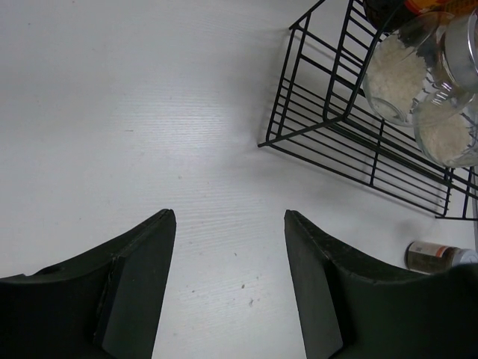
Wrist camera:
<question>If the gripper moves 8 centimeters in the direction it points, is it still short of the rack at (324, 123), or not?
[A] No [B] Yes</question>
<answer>[B]</answer>
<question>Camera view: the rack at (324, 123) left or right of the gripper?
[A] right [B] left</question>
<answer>[A]</answer>
